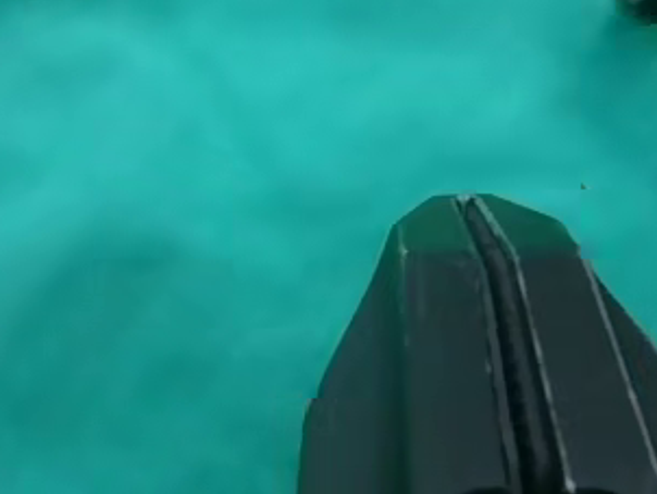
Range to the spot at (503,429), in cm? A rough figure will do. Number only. 6
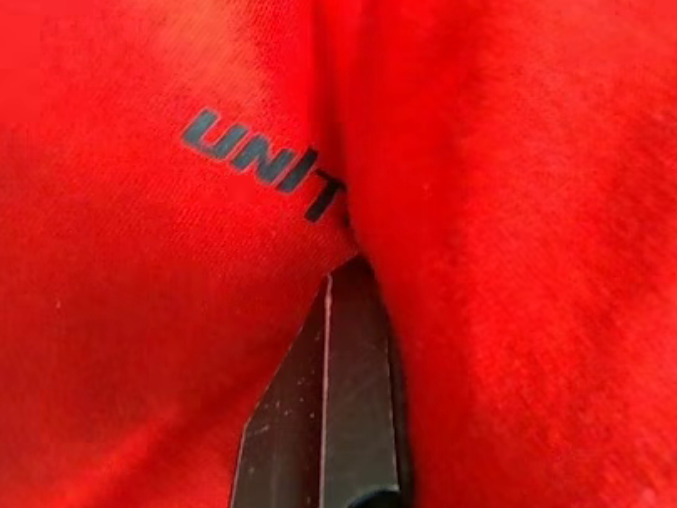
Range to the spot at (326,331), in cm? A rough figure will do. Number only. 8
